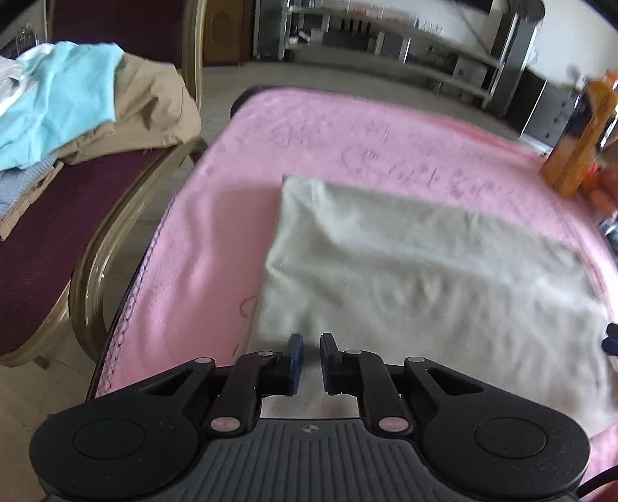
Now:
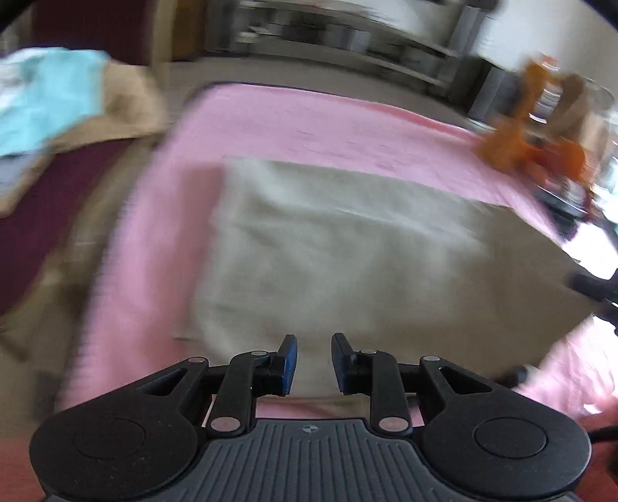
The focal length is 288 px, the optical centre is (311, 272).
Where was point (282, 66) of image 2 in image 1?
[331, 74]
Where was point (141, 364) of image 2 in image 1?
hidden
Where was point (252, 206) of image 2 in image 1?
[306, 236]
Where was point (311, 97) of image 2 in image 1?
[368, 108]
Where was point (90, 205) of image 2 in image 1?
[114, 225]
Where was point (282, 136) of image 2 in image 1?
[338, 151]
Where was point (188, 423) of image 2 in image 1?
on the gripper
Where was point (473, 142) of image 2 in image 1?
[538, 165]
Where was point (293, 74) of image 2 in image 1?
[342, 83]
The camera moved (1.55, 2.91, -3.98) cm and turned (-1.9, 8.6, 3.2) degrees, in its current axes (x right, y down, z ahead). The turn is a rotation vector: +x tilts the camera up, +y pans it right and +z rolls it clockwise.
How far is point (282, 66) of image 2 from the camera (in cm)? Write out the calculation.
Match in image 1: (331, 74)
Lens distortion: too large to triangulate
Depth ≈ 165.0 cm
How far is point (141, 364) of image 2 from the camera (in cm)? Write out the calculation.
Match in image 1: hidden, so can't triangulate
Depth ≈ 16.9 cm
